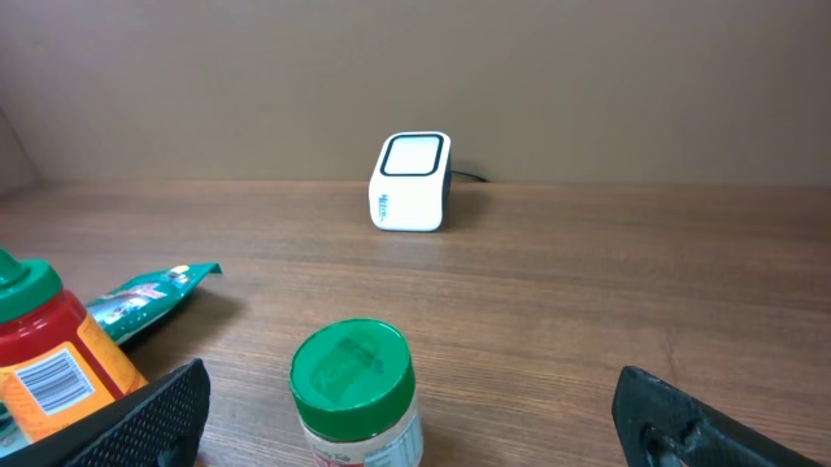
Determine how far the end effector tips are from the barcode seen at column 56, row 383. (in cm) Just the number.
24.2
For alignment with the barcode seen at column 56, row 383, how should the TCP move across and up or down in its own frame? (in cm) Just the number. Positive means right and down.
[-19.6, 10.0]
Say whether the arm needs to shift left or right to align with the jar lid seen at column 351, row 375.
left
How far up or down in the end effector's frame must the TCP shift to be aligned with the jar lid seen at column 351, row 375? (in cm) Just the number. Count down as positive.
8.5
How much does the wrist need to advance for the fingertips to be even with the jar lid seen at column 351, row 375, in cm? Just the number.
9.3
